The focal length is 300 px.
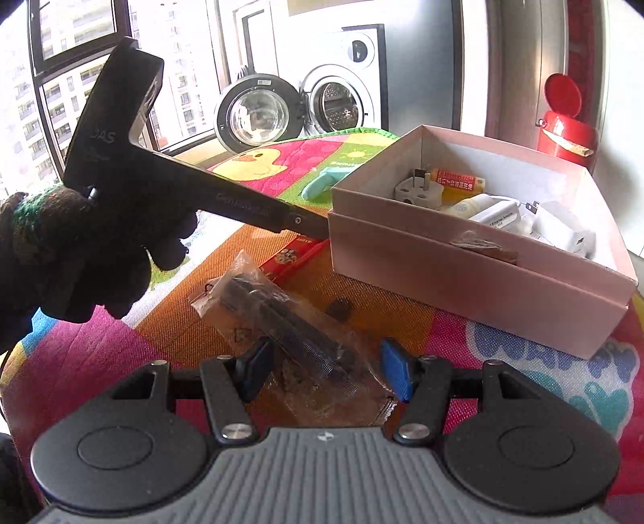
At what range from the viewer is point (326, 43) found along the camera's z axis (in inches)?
44.25

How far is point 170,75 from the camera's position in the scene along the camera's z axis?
158.9cm

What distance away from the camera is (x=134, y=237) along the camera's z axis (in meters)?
0.138

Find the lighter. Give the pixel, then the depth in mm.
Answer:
[294, 254], 234 mm

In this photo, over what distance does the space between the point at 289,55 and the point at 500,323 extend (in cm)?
169.5

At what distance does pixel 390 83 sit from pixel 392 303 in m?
1.222

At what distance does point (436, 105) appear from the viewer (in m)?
1.000

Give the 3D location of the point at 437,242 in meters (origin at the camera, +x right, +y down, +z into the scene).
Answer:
(0.061, -0.016, 0.156)

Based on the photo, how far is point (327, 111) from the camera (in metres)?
1.504

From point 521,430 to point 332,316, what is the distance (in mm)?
148

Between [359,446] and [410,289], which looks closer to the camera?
[359,446]

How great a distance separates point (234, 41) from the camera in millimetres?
1559

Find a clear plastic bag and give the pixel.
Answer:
[290,337]

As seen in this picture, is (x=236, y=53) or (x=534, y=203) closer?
(x=534, y=203)

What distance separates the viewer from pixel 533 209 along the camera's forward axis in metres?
0.204

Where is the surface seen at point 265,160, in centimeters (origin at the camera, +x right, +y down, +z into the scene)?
(-9.0, -16.4, 41.6)

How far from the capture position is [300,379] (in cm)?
12.7

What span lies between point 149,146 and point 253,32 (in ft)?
3.469

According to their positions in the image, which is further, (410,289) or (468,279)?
(410,289)
